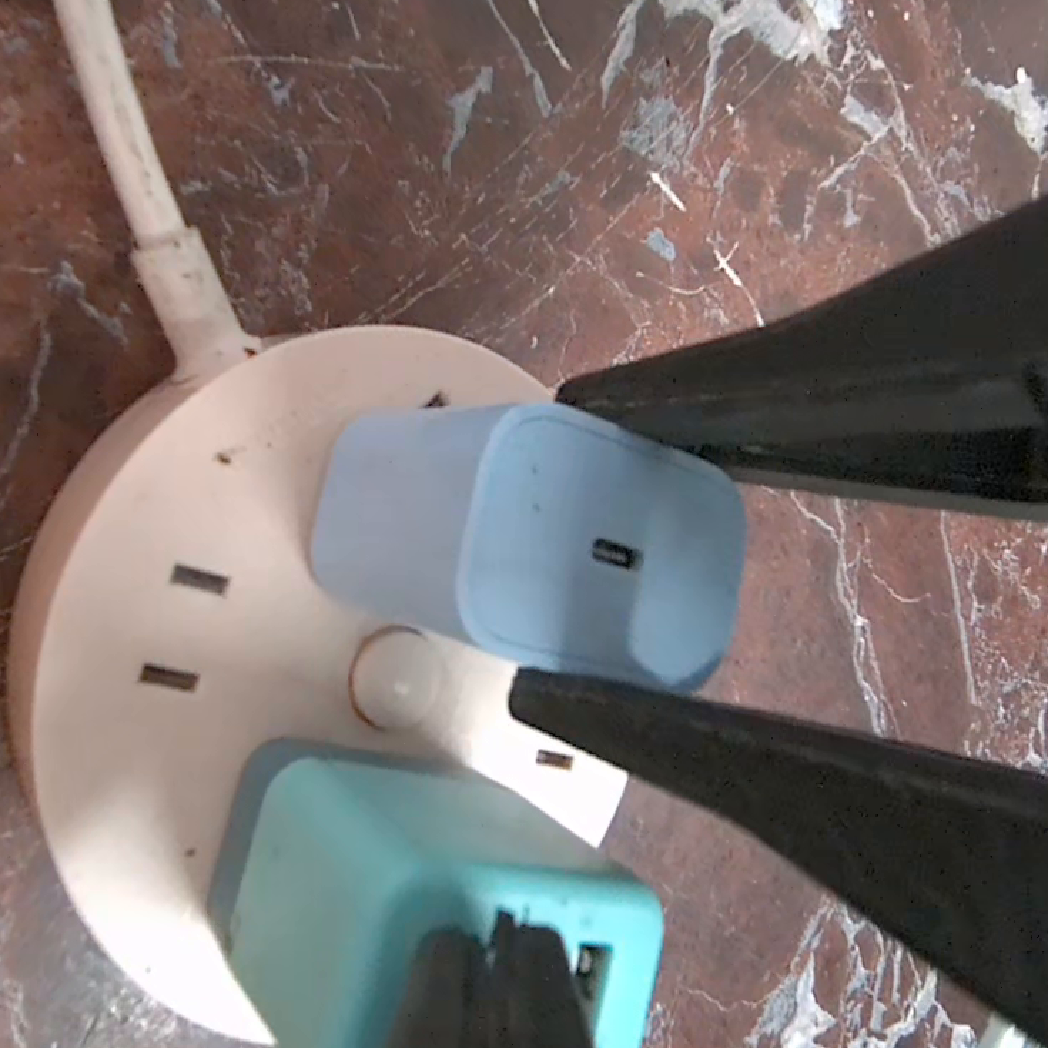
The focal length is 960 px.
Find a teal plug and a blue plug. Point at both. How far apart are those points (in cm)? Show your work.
Teal plug: pixel (371, 871), depth ≈ 9.7 cm
Blue plug: pixel (549, 551), depth ≈ 10.7 cm
Offset across the image ≈ 3.5 cm
Depth offset = 10.7 - 9.7 = 1.0 cm
Distance = √(offset across the image² + depth offset²) = √(3.5² + 1.0²) = 3.6 cm
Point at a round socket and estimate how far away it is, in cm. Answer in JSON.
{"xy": [150, 501], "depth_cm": 12.5}
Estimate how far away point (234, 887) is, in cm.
12.7
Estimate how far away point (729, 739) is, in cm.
9.3
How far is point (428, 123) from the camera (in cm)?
18.0
